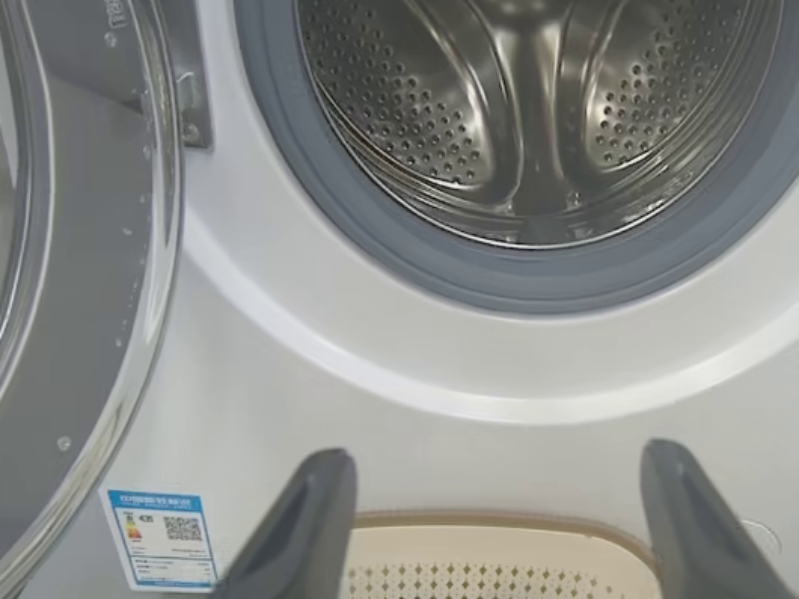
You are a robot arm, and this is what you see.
**Question:** If you covered the left half of this photo with your hand, would most of the basket @ [561, 574] still be visible?
**Answer:** yes

**Question:** If a marble started at the basket @ [561, 574] and rolled straight toward the left edge of the photo, would it cross the photo's centre line?
**Answer:** yes

